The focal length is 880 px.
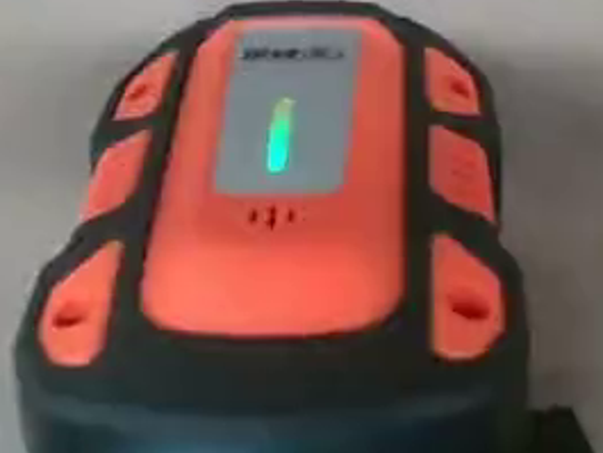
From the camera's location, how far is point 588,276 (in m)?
0.190

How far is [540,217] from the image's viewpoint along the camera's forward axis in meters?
0.187

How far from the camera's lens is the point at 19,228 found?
196 mm

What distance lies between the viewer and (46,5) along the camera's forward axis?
0.596 feet

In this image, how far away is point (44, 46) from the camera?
0.604 feet

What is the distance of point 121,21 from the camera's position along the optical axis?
181 millimetres

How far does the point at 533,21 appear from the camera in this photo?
17.5 centimetres

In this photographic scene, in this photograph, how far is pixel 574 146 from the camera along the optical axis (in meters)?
0.182

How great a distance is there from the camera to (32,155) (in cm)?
19.1
